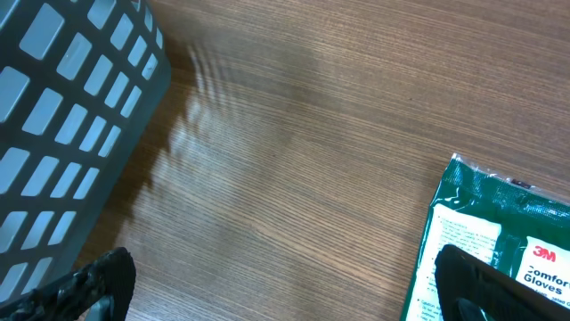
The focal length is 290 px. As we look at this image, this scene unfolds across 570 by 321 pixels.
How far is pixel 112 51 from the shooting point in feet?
0.649

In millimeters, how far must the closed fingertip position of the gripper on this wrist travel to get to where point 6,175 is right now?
168

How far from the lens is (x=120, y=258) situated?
0.085 metres

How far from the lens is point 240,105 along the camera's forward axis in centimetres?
28.8

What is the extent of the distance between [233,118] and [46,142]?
0.490ft

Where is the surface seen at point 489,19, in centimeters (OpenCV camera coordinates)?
(20.6, -14.4, 29.1)

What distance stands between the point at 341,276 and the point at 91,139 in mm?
223

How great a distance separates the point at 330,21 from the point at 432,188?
196 mm

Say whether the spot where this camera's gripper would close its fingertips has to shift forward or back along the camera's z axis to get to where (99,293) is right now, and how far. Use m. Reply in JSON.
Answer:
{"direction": "back", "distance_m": 0.021}

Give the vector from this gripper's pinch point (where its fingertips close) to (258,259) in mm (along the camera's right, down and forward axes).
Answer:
(-23, 51, 157)

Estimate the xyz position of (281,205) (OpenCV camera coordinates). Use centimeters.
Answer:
(-0.4, 4.0, 26.2)

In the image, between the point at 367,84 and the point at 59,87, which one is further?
the point at 367,84

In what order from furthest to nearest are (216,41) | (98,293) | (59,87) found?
(216,41), (59,87), (98,293)

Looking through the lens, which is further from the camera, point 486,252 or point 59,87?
point 486,252

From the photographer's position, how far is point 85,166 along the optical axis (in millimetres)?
215

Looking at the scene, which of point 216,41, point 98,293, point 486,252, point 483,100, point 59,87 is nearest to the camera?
point 98,293

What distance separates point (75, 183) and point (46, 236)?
41 millimetres

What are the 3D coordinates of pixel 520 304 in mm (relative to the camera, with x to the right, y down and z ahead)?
(52, 32, 63)

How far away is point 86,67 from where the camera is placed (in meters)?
0.182

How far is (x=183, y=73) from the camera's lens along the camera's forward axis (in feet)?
0.993

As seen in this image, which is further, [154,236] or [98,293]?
[154,236]

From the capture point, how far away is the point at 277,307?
0.794 ft

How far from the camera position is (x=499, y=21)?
289 mm

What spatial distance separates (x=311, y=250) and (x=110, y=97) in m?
0.200

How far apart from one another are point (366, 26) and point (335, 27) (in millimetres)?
32

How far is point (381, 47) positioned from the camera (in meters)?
0.292

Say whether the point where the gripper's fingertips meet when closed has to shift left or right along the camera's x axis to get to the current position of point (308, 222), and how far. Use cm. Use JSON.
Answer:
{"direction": "right", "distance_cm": 2.1}
